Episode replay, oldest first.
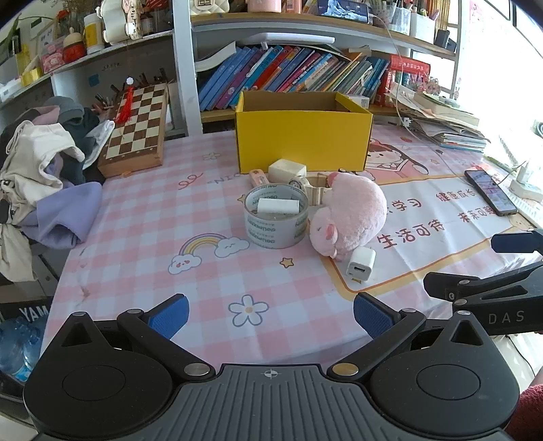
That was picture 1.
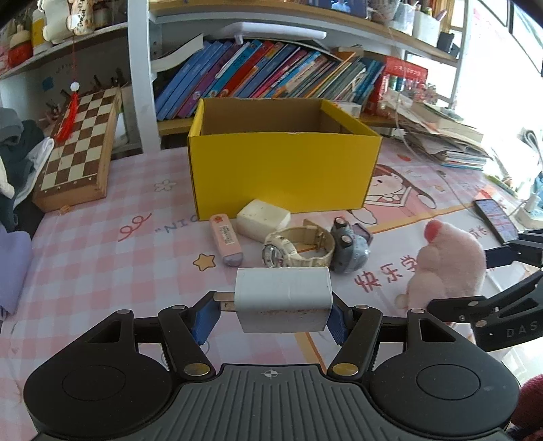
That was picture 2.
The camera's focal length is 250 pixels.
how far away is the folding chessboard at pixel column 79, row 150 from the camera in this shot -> 329 mm
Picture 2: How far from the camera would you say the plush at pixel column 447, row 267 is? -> 171 mm
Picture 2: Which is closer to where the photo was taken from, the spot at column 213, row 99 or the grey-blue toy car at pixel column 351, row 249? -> The grey-blue toy car at pixel column 351, row 249
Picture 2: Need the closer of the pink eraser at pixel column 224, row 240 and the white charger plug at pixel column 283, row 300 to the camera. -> The white charger plug
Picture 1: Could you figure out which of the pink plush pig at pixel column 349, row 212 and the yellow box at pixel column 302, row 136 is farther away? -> The yellow box
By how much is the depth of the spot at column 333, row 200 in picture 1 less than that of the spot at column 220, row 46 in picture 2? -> 172 mm
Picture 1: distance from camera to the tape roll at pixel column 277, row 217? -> 303 mm
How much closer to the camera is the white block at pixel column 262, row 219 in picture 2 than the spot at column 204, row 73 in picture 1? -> 309 mm
